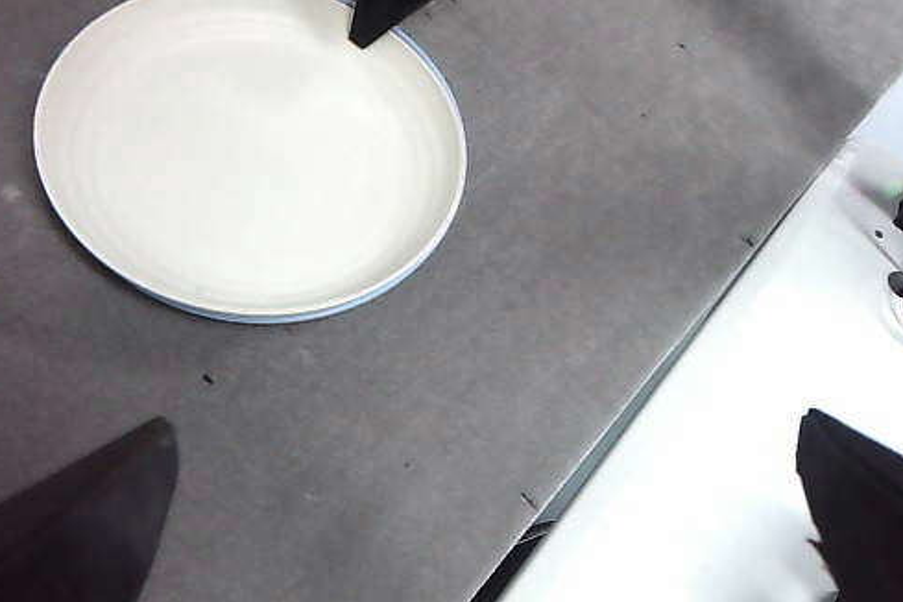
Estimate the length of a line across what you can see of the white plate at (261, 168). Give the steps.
True size ≈ 21.6 cm
Opposite edges: (35, 141), (465, 160)
Size in pixels = sqrt((465 - 35)^2 + (160 - 141)^2) = 430 px
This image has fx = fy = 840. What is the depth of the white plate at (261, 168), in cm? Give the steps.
Depth = focal length * true size / size in pixels = 840 * 21.6 / 430 = 42.2 cm
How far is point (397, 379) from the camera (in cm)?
40.8
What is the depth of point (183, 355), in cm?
38.7
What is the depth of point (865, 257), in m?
0.52
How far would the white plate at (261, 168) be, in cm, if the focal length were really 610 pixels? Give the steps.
Depth = focal length * true size / size in pixels = 610 * 21.6 / 430 = 30.6 cm
